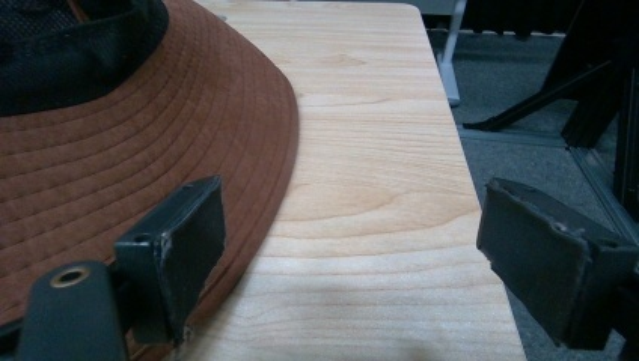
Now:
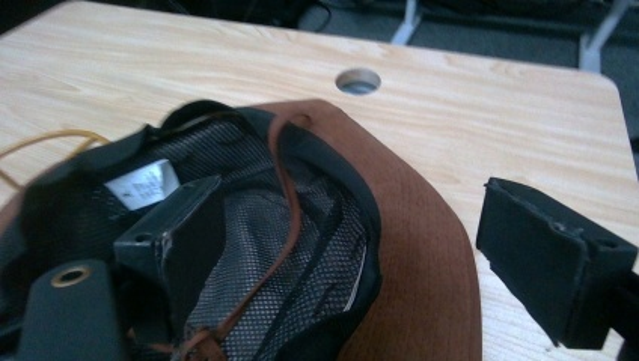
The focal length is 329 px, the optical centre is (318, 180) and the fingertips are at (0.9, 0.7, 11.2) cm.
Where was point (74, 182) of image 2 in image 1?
out of view
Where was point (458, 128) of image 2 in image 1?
[292, 36]
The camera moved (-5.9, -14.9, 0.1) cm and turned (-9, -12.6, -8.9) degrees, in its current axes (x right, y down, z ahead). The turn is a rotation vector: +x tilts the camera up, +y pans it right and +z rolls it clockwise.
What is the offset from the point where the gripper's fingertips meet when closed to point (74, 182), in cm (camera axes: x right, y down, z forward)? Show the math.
In image 1: out of view, so can't triangulate
Depth ≈ 20.3 cm
Right of the camera ≈ -15.3 cm
Down from the camera ≈ 0.2 cm
Offset = (right, down, depth) − fingertips = (-15.3, 0.2, 20.3) − (0.9, 0.7, 11.2) = (-16.2, -0.5, 9.1) cm
If I closed now, would that point be between the fingertips? no
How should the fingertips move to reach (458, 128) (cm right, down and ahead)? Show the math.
In image 1: (292, 36)
Lens distortion: small
Without the rotation = (292, 36) rotated by (9, 12.6, 8.9) degrees = (395, -30)
Parallax in y = -30 − 128 = -158 px
Pixels from centre = -30 − 180 = -210 px
Depth = (focal length × move down − pixels from centre × move ahead) ÷ parallax = (329 × (-14.9) − (-210) × 0.1) ÷ (-158) = (-4902.1 − (-21)) ÷ (-158) = -4881.1 ÷ (-158) = 30.9 cm
Right of the camera = (x − centre x) × depth ÷ focal length = (458 − 318) × 30.9 ÷ 329 = 13.1 cm
Down from the camera = (y − centre y) × depth ÷ focal length = (128 − 180) × 30.9 ÷ 329 = -4.9 cm
Offset = (right, down, depth) − fingertips = (13.1, -4.9, 30.9) − (0.9, 0.7, 11.2) = (12.2, -5.6, 19.7) cm
If I closed now, would that point be between the fingertips? no
